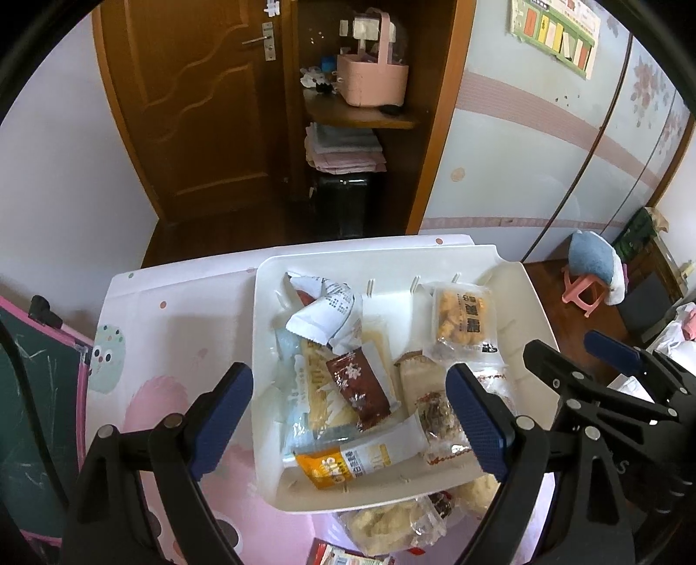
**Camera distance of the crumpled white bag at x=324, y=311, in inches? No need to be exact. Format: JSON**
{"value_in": 9}

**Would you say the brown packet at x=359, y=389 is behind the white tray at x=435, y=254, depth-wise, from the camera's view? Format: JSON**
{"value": false}

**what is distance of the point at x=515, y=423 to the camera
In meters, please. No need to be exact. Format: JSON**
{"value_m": 0.07}

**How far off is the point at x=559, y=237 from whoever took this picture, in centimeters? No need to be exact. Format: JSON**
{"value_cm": 111}

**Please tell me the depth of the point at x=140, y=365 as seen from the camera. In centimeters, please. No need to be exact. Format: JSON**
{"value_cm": 28}

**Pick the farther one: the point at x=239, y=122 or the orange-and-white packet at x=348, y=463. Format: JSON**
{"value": "point at x=239, y=122"}

